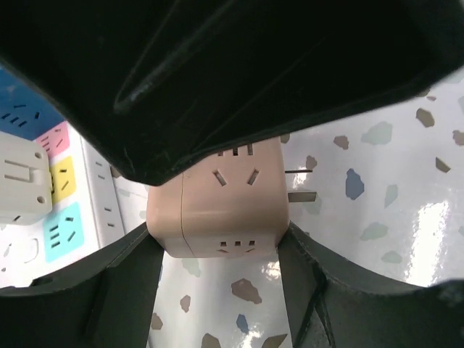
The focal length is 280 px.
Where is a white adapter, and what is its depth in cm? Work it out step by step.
Location: (222, 208)
Edges: (146, 212), (286, 193)
Size in pixels = sqrt((286 - 146)^2 + (212 - 193)^2) = 141 px
Physical size: about 5.6 cm
Depth = focal length * physical size / size in pixels = 280 * 5.6 / 141 = 11.1 cm
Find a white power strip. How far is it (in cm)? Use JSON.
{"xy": [83, 224], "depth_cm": 19.4}
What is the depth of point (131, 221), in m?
0.217
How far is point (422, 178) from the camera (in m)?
0.163
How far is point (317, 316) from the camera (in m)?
0.077
